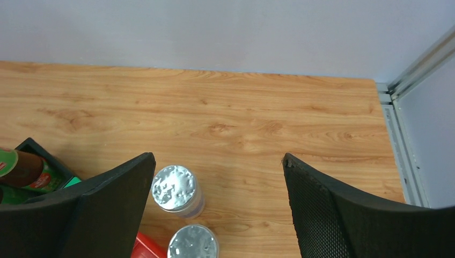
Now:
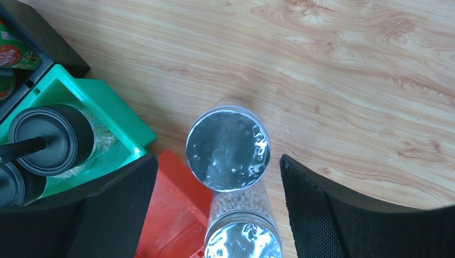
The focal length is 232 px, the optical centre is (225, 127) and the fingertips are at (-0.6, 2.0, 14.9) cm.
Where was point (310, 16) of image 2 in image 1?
[225, 131]
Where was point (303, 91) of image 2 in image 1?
[232, 172]
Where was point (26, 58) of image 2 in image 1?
[52, 182]
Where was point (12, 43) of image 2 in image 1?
[48, 172]
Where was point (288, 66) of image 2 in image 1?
[219, 160]
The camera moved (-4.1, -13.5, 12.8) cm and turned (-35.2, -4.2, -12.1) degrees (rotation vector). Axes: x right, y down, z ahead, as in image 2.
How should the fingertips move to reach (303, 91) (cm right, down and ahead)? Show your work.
Same point in image 1: (232, 172)
Lens distortion: small
With the camera's turn undone = (232, 172) rotated by (35.2, 4.2, 12.1) degrees = (257, 26)
Shift in y = 26 - 91 = -65 px
Pixels from centre = 26 - 127 = -101 px
Depth = (focal length * move down - pixels from centre * move ahead) / shift = (232 * (-13.5) - (-101) * 12.8) / (-65) = (-3132 - (-1292.8)) / (-65) = -1839.2 / (-65) = 28.3 cm
Right of the camera = (x - centre x) * depth / focal length = (303 - 225) * 28.3 / 232 = 9.5 cm
Down from the camera = (y - centre y) * depth / focal length = (91 - 127) * 28.3 / 232 = -4.4 cm
From the fingertips = (right, down, depth) - fingertips = (9.5, -4.4, 28.3) - (-0.6, 2.0, 14.9) = (10.1, -6.4, 13.4) cm
Would the fingertips close on that exact spot? no
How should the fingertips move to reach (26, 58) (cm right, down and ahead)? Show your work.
Same point in image 1: (52, 182)
Lens distortion: small
With the camera's turn undone = (52, 182) rotated by (35.2, 4.2, 12.1) degrees = (70, -3)
Shift in y = -3 - 58 = -61 px
Pixels from centre = -3 - 127 = -130 px
Depth = (focal length * move down - pixels from centre * move ahead) / shift = (232 * (-13.5) - (-130) * 12.8) / (-61) = (-3132 - (-1664)) / (-61) = -1468 / (-61) = 24.1 cm
Right of the camera: about -21.0 cm
Down from the camera: about -7.2 cm
From the fingertips = (right, down, depth) - fingertips = (-21.0, -7.2, 24.1) - (-0.6, 2.0, 14.9) = (-20.4, -9.2, 9.2) cm
Would the fingertips close on that exact spot? no
